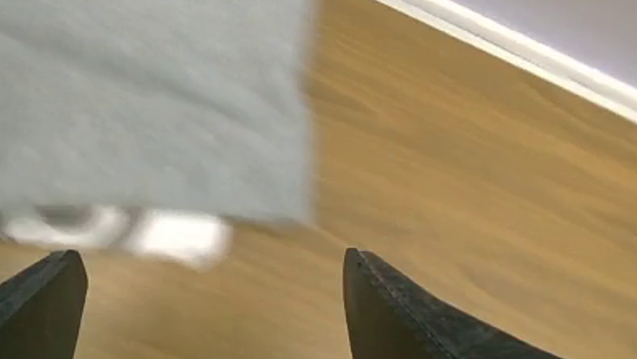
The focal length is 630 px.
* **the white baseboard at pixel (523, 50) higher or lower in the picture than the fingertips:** higher
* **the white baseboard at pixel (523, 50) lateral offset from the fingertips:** right 197 mm
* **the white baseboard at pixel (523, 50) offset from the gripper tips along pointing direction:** 254 mm
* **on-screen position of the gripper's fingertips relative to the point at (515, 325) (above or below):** above
